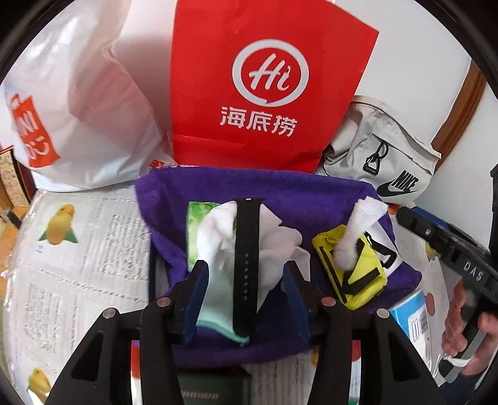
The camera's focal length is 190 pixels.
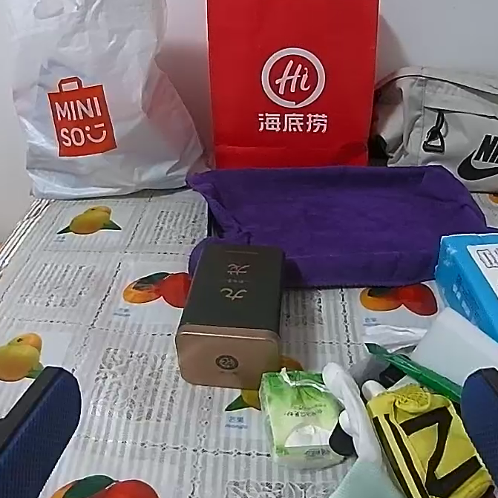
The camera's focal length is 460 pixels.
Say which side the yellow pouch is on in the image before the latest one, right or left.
Right.
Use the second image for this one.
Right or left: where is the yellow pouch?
Right.
